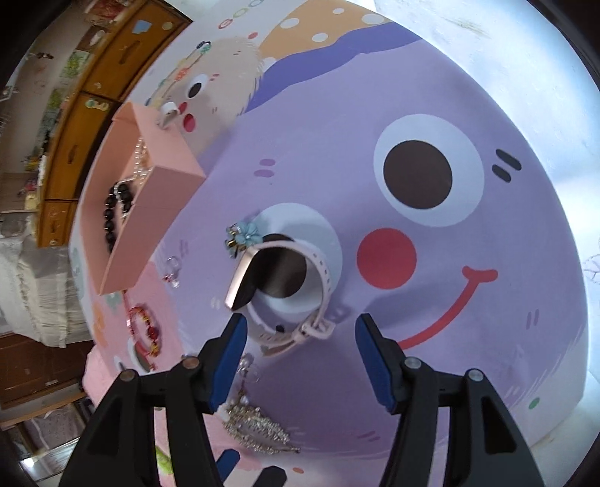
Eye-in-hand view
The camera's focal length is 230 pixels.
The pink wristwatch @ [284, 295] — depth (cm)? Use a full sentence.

Looking through the camera, the pink wristwatch @ [284, 295] is about 14.3 cm away.

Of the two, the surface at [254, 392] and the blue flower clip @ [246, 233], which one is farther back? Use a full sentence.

In this photo, of the surface at [254, 392] and the blue flower clip @ [246, 233], the more distant one is the surface at [254, 392].

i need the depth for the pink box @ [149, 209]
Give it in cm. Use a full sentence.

From the lens, the pink box @ [149, 209] is about 14.0 cm away.

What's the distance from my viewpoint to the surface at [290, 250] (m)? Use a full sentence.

The estimated depth of the surface at [290, 250] from the camera is 0.139 m.

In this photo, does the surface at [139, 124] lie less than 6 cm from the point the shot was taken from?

No.

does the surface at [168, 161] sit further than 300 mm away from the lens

No.

